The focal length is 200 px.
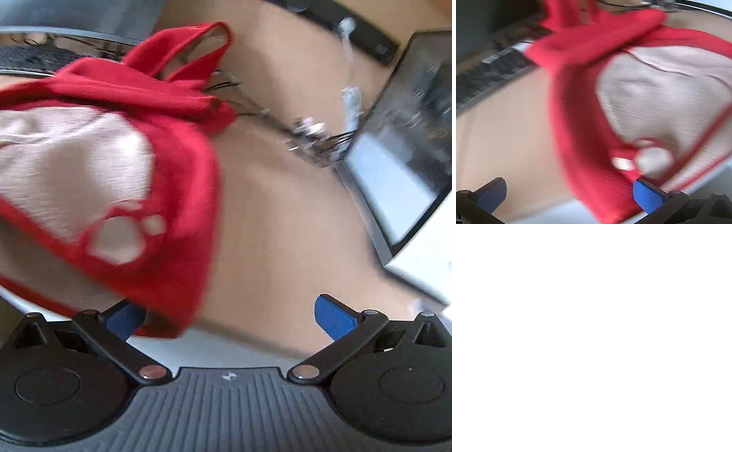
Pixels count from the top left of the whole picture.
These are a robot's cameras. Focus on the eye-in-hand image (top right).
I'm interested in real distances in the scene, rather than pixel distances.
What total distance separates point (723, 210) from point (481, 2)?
55.2 cm

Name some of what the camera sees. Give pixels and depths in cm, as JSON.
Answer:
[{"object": "red-and-beige garment", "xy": [595, 105], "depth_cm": 25.5}, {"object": "wooden desk", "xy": [505, 126], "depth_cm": 28.2}]

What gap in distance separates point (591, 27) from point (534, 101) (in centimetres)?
21.1

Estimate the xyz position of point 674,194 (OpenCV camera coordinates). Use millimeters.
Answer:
(44, 42, 94)

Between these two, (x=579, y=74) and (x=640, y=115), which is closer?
(x=640, y=115)

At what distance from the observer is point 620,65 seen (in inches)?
12.87

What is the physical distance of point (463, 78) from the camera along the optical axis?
392 mm

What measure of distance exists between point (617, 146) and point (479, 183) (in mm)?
171

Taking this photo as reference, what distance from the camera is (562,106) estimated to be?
0.798 ft

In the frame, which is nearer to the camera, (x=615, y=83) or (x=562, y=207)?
(x=562, y=207)

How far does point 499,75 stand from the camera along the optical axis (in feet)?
1.26

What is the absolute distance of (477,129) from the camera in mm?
294

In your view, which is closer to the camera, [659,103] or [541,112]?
[659,103]

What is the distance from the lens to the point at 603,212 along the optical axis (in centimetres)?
15.4

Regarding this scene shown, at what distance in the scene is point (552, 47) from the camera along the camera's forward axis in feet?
1.20

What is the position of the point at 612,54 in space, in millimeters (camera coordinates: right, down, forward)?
(35, -107, 359)

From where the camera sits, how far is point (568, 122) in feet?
0.73

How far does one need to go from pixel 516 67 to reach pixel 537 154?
0.25m
